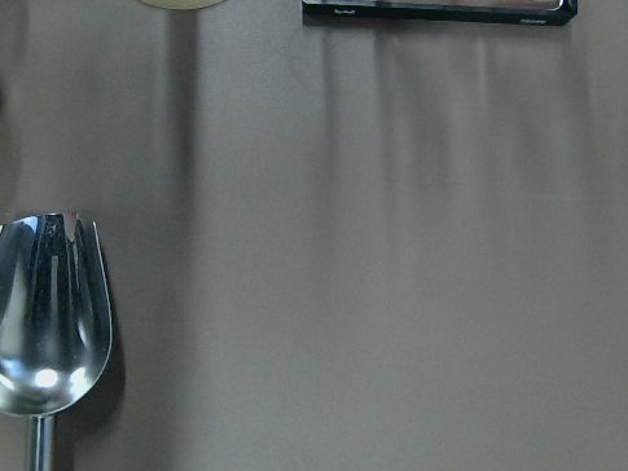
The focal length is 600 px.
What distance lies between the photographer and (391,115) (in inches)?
18.47

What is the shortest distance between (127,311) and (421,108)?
10.77 inches

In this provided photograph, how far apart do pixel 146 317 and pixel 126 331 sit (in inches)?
0.73

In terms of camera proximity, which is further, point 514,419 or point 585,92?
point 585,92

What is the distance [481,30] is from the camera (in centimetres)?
48.1

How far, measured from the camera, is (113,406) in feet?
1.419

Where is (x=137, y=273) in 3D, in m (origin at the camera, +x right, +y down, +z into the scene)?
(-0.132, 0.029, 0.445)

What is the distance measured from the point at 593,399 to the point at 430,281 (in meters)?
0.146

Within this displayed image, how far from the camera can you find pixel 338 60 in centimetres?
47.3

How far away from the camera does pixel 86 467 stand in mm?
427

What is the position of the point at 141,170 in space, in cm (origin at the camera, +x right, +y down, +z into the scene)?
(-13.2, -5.0, 45.6)

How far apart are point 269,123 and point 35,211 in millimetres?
191

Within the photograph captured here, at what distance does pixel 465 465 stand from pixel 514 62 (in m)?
0.309

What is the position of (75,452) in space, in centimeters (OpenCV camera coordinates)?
(-17.3, 15.7, 42.7)

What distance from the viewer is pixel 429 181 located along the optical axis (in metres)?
0.464

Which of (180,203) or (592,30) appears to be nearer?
(180,203)

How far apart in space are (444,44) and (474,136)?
0.078 meters

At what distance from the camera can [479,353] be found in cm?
44.8

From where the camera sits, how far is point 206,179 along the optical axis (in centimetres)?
45.7

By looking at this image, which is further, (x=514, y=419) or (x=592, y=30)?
(x=592, y=30)

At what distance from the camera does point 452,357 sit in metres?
0.447
